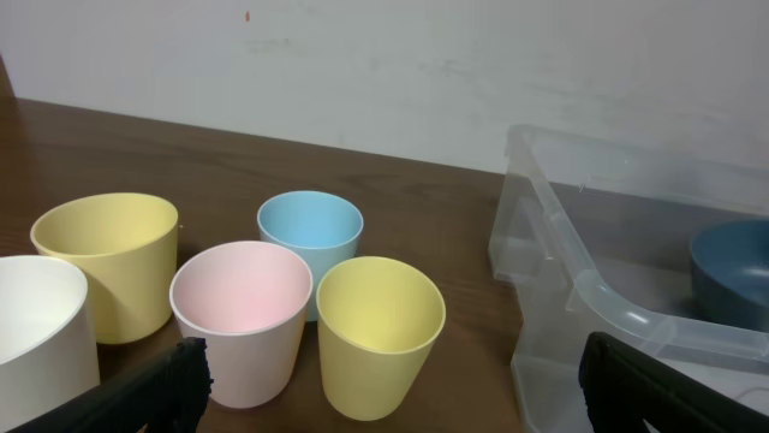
I'm aiming for the blue bowl at column 729, row 247: left or right from here?
Options: left | right
right
What's the remaining forward stroke to the blue bowl at column 729, row 247?
Options: 112 millimeters | 242 millimeters
242 millimeters
